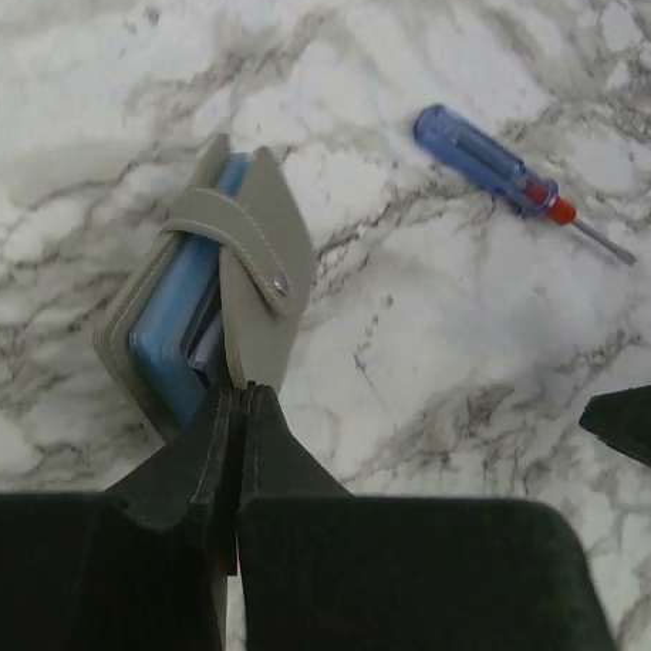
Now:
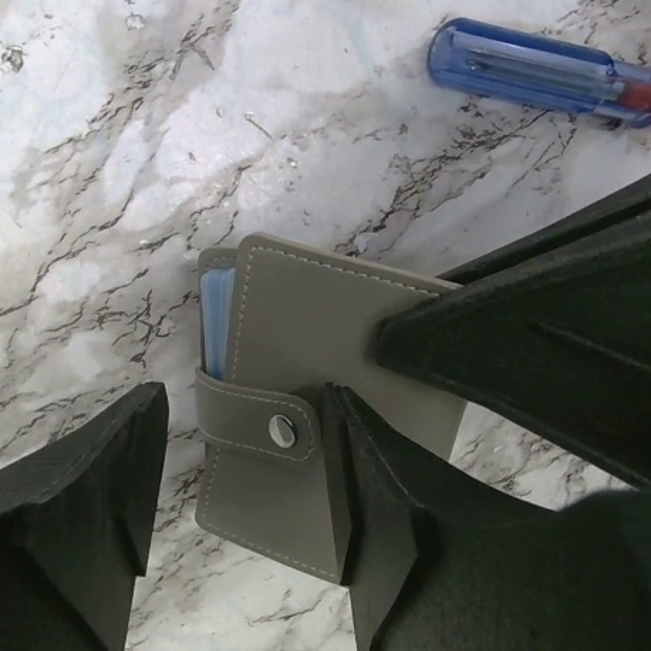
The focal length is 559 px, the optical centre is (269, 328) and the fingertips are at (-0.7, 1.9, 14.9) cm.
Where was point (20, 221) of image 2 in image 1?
[126, 123]
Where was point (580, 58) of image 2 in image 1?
[506, 155]
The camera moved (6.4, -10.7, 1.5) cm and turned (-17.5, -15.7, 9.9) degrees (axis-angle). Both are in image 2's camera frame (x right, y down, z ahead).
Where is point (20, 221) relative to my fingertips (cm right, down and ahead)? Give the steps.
Same point in image 1: (126, 123)
Lens distortion: small
With the camera's turn undone = (126, 123) rotated by (17.5, 15.7, -9.9) degrees = (219, -68)
Shift in y = -68 − 221 = -289 px
Pixels from centre = -68 − 328 = -396 px
Depth = (focal length × move down − pixels from centre × move ahead) / shift = (559 × (-10.7) − (-396) × 1.5) / (-289) = (-5981.3 − (-594)) / (-289) = -5387.3 / (-289) = 18.6 cm
Right of the camera = (x − centre x) × depth / focal length = (20 − 269) × 18.6 / 559 = -8.3 cm
Down from the camera = (y − centre y) × depth / focal length = (221 − 328) × 18.6 / 559 = -3.6 cm
From the fingertips = (right, down, depth) − fingertips = (-8.3, -3.6, 18.6) − (-0.7, 1.9, 14.9) = (-7.6, -5.5, 3.7) cm
If I closed now, would that point be between the fingertips? no
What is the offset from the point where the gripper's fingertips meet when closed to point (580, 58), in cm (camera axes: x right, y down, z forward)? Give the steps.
Same point in image 1: (506, 155)
Lens distortion: small
With the camera's turn undone = (506, 155) rotated by (17.5, 15.7, -9.9) degrees = (723, -194)
Shift in y = -194 − 58 = -252 px
Pixels from centre = -194 − 328 = -522 px
Depth = (focal length × move down − pixels from centre × move ahead) / shift = (559 × (-10.7) − (-522) × 1.5) / (-252) = (-5981.3 − (-783)) / (-252) = -5198.3 / (-252) = 20.6 cm
Right of the camera ≈ 11.6 cm
Down from the camera ≈ -10.1 cm
From the fingertips = (right, down, depth) − fingertips = (11.6, -10.1, 20.6) − (-0.7, 1.9, 14.9) = (12.3, -12.0, 5.7) cm
If I closed now, would that point be between the fingertips? no
